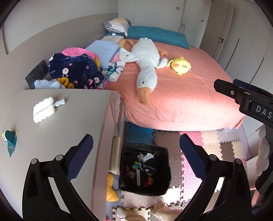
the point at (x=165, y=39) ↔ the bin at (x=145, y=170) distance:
1789 millimetres
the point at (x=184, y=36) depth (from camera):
1435 millimetres
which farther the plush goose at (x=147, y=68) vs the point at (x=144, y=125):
the point at (x=144, y=125)
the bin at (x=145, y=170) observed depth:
775 millimetres
